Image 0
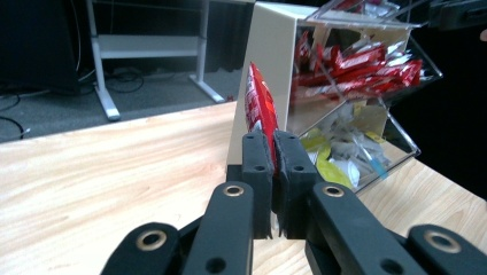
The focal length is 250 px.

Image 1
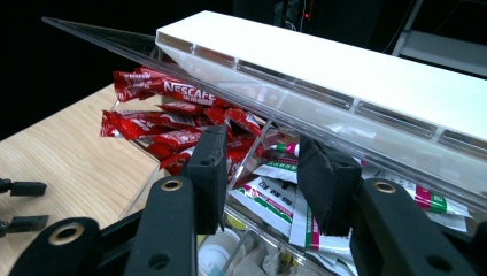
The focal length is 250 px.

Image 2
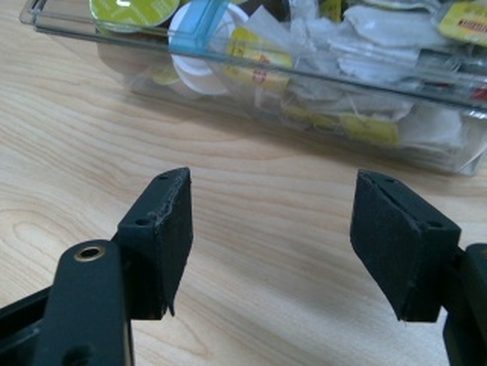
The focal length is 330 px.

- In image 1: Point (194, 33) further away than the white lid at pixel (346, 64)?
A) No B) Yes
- B) Yes
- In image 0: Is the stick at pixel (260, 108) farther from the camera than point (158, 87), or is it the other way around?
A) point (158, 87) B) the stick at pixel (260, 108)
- A) point (158, 87)
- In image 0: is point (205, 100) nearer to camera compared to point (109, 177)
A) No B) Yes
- A) No
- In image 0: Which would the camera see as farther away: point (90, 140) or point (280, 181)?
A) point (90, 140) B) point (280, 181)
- A) point (90, 140)
